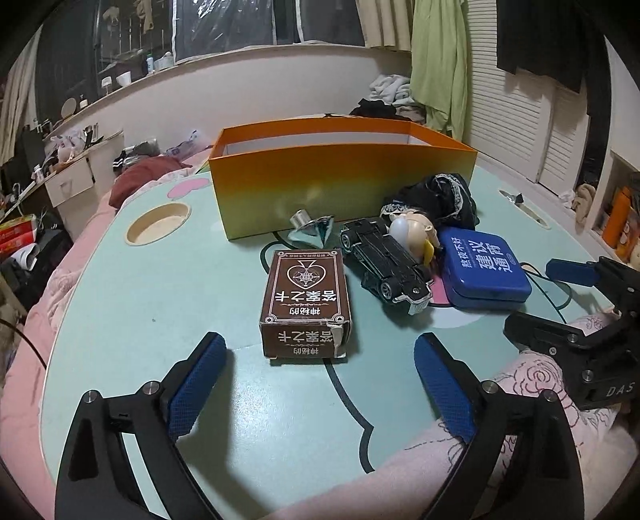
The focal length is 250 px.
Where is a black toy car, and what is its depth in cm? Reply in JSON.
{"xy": [386, 260], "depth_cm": 12.7}
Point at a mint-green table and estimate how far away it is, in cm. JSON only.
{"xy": [160, 288], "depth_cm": 14.9}
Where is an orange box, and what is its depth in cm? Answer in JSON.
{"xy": [340, 180], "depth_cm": 17.3}
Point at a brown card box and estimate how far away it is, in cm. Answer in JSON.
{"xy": [306, 302], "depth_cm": 10.9}
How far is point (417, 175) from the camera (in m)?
0.18
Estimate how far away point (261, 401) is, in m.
0.10
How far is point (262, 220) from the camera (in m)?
0.18
